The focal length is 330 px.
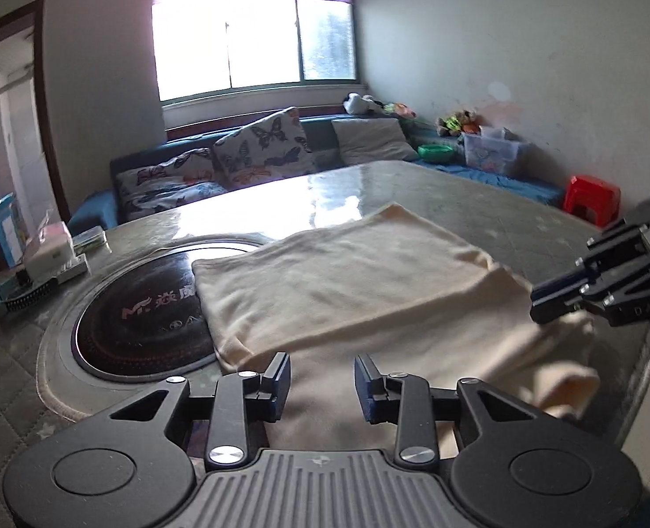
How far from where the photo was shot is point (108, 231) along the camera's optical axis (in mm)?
534

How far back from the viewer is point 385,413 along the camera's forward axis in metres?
0.099

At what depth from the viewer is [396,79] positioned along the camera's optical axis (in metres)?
2.702

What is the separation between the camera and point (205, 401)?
3.42 inches

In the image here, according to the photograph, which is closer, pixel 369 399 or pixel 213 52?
pixel 369 399

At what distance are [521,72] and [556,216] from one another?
1952 millimetres

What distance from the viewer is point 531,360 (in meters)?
0.184

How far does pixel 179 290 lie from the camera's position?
32.8 centimetres

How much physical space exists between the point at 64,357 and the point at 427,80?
2966 millimetres

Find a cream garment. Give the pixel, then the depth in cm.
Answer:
(342, 281), 30.7 cm

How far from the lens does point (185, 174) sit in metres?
1.777

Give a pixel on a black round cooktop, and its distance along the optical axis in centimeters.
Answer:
[144,319], 28.3 centimeters

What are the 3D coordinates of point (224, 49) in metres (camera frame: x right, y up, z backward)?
(-0.889, 1.945, -2.381)

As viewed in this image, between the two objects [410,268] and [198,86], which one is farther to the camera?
[198,86]

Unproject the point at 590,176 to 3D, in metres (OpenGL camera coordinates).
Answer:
(1.611, 0.558, -1.447)

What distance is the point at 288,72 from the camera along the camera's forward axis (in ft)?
9.076

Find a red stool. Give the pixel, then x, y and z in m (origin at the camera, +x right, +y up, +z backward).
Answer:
(592, 197), at (1.427, 0.378, -1.288)

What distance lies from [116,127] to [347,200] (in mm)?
1927

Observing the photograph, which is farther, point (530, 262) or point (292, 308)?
point (530, 262)

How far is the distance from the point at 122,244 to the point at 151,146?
1.752 meters
